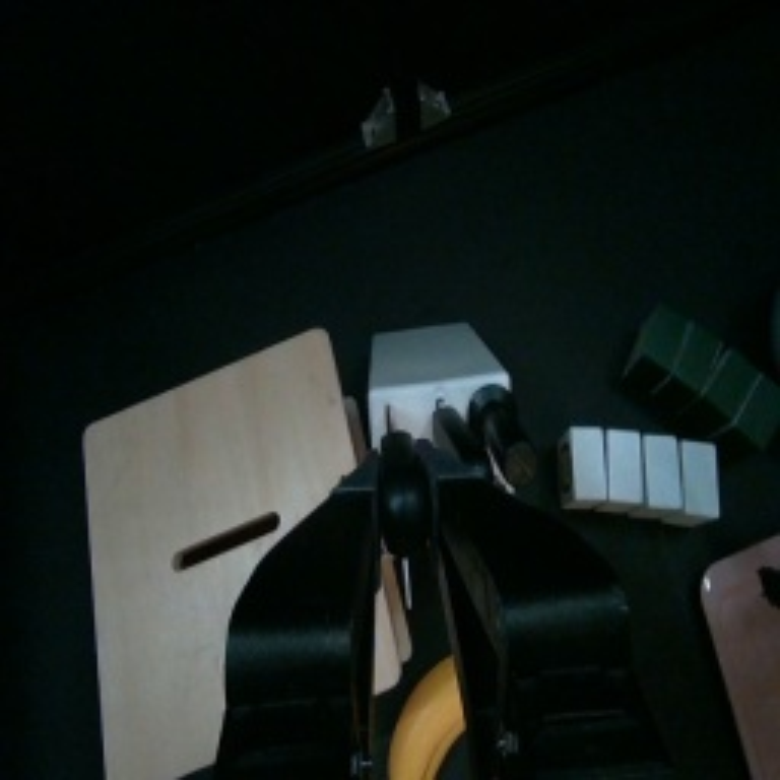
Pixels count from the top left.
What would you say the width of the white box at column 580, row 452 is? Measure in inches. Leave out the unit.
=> 1.2
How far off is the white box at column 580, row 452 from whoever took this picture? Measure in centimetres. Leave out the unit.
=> 31.6
